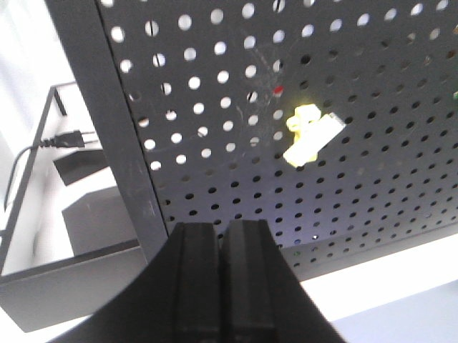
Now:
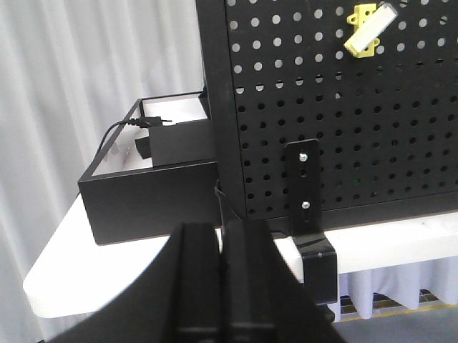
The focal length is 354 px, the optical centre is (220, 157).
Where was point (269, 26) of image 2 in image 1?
[194, 140]
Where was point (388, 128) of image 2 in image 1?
[330, 208]
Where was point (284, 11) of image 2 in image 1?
[212, 122]
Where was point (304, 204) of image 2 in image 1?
hidden
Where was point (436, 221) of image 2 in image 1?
[370, 271]
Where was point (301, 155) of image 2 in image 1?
hidden
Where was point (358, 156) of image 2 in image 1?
[298, 235]
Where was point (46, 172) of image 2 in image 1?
out of view
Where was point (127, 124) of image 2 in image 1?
[39, 148]
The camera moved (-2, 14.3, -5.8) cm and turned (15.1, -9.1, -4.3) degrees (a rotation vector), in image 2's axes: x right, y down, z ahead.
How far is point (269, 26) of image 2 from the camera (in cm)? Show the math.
Match in image 1: (194, 140)
Lens distortion: small
Corrected for the turn = (194, 140) rotated by (-15.1, 9.1, 4.3) degrees = (248, 235)
Parallax in y = 235 - 26 = 209 px
Pixels from centre = 235 - 157 = 78 px
Depth = (focal length · move down - pixels from centre · move ahead) / parallax = (354 · 14.3 - 78 · (-5.8)) / 209 = (5062.2 - (-452.4)) / 209 = 5514.6 / 209 = 26.4 cm
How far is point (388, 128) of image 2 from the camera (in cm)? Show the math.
Match in image 1: (330, 208)
Lens distortion: small
Corrected for the turn = (330, 208) rotated by (-15.1, 9.1, 4.3) degrees = (400, 329)
Parallax in y = 329 - 128 = 201 px
Pixels from centre = 329 - 157 = 172 px
Depth = (focal length · move down - pixels from centre · move ahead) / parallax = (354 · 14.3 - 172 · (-5.8)) / 201 = (5062.2 - (-997.6)) / 201 = 6059.8 / 201 = 30.1 cm
